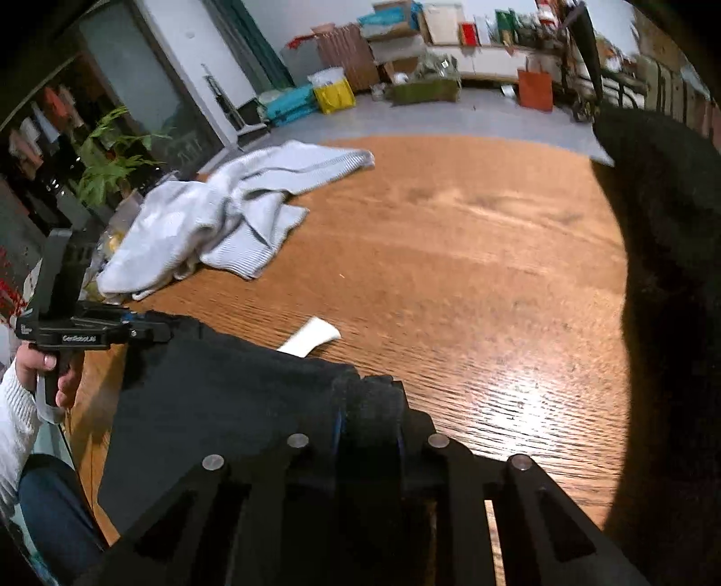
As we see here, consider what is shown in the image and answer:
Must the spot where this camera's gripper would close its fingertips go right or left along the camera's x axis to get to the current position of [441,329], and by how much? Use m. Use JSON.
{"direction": "right", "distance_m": 0.050}

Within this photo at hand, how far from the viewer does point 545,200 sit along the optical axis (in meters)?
0.198

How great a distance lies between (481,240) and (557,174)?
147 millimetres

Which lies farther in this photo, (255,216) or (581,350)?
(255,216)

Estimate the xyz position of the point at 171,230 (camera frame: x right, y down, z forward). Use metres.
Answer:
(-0.233, -0.102, 0.277)

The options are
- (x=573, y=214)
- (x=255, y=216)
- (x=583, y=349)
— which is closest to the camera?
(x=583, y=349)

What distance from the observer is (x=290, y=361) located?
179mm

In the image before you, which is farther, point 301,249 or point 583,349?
point 301,249

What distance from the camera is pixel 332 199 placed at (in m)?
0.278

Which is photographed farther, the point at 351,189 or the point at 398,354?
the point at 351,189

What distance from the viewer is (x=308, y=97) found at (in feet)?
5.748

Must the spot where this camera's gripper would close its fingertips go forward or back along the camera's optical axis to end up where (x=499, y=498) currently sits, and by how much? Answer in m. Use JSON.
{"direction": "back", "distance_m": 0.070}

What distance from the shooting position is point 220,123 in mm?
1941

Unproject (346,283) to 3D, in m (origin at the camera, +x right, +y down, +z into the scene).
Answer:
(-0.010, -0.023, 0.211)

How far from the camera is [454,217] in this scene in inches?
8.48

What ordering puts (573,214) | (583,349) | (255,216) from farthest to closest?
(255,216) → (573,214) → (583,349)

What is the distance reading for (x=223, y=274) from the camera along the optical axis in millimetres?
269

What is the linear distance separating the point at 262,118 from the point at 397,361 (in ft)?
8.396

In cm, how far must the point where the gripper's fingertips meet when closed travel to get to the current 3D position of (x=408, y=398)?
3.8

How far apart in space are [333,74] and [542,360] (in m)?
2.297

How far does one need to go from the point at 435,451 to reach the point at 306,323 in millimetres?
145

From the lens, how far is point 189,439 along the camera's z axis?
0.528 feet

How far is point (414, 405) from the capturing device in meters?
0.150

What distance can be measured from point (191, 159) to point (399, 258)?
9.395ft

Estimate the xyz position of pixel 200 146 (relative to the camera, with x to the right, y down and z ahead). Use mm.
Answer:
(-1562, -1625, 2032)

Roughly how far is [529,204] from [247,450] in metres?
0.291

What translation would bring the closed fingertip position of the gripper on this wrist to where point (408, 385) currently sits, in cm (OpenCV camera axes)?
(2.7, 0.6, 2.9)
